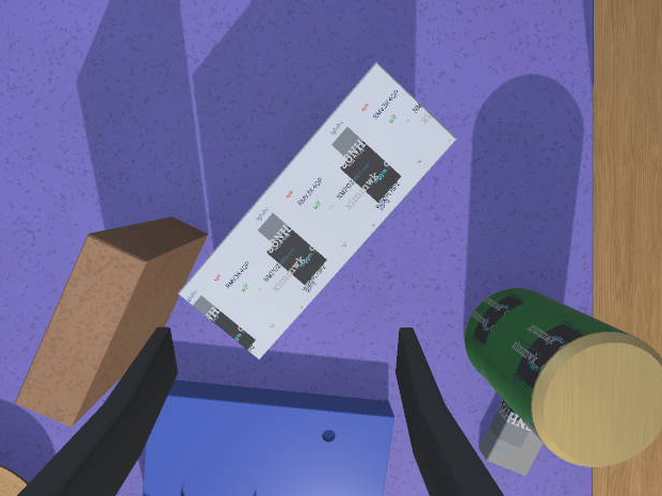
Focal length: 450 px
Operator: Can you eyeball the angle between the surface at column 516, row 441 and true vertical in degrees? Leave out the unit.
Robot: 90
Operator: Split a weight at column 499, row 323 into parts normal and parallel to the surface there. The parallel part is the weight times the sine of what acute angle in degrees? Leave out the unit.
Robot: 90
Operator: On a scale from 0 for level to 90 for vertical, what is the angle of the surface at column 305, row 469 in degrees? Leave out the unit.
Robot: 0
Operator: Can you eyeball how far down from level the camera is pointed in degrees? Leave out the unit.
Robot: 82
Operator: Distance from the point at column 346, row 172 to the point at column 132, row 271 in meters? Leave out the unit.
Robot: 0.110
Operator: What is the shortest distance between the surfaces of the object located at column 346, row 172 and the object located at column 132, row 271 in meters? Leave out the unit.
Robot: 0.013
